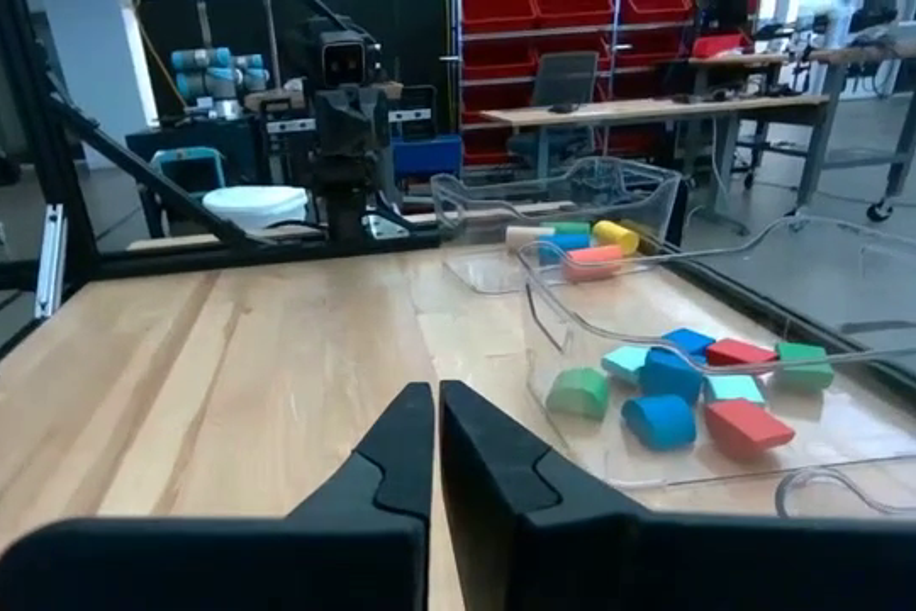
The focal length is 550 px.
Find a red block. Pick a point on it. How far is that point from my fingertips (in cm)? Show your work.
Where the fingertips would meet: at (433, 404), depth ≈ 10.9 cm
Red block: at (747, 431), depth ≈ 32.6 cm
Forward = object depth - fingertip depth = 32.6 - 10.9 = 21.7 cm
Right of the fingertips ≈ 20.9 cm
Down from the fingertips ≈ 5.4 cm
Distance = √(forward² + right² + down²) = √(21.7² + 20.9² + 5.4²) = 30.6 cm
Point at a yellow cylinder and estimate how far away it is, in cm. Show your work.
Pixel: (611, 235)
Opposite edges: (594, 225), (636, 247)
Apparent size = √((636 - 594)² + (247 - 225)²) = 47 px
Real size ≈ 5.8 cm
Depth = focal length · real size / apparent size = 550 · 5.8 / 47 = 67.9 cm
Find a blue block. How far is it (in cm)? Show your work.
Pixel: (657, 416)
Opposite edges: (657, 398), (662, 450)
Apparent size = √((662 - 657)² + (450 - 398)²) = 52 px
Real size ≈ 3.3 cm
Depth = focal length · real size / apparent size = 550 · 3.3 / 52 = 34.9 cm
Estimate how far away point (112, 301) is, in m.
0.668
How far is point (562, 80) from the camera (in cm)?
354.7
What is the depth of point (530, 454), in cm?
7.3
